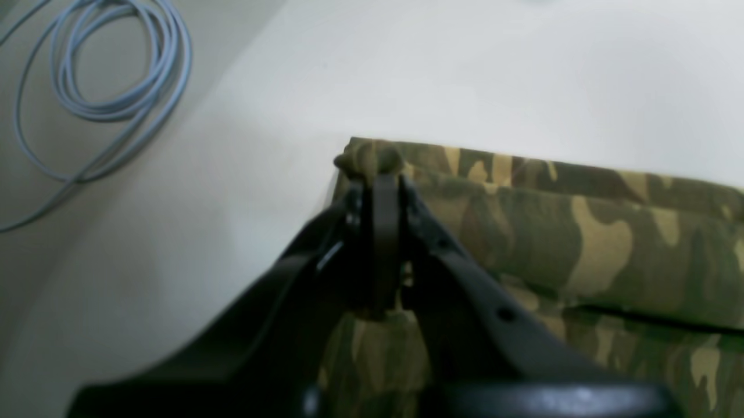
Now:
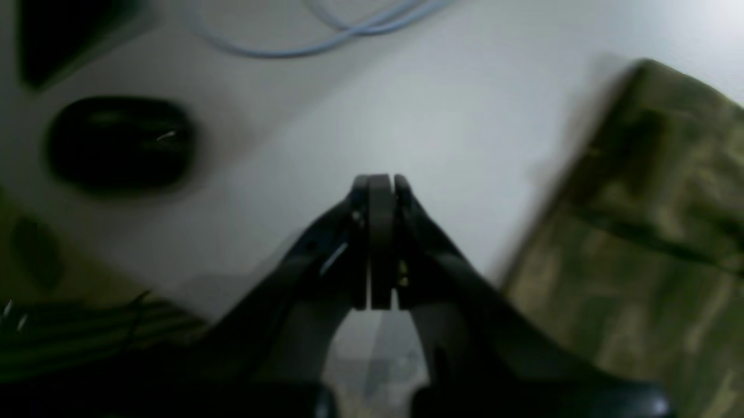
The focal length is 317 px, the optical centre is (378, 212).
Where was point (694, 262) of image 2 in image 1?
hidden
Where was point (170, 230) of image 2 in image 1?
out of view
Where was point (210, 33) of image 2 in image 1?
out of view
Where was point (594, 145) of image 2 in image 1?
hidden
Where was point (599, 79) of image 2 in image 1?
[318, 172]
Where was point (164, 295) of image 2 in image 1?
out of view
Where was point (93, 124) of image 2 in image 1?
out of view
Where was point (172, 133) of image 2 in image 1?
out of view
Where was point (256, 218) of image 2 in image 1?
[31, 402]
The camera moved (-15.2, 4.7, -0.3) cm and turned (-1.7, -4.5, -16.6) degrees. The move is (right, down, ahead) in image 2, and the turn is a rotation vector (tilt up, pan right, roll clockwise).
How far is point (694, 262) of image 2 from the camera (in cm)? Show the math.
In image 1: hidden, so can't triangulate
Depth ≈ 17.8 cm
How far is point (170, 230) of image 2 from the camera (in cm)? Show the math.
In image 1: out of view, so can't triangulate
Depth ≈ 23.6 cm
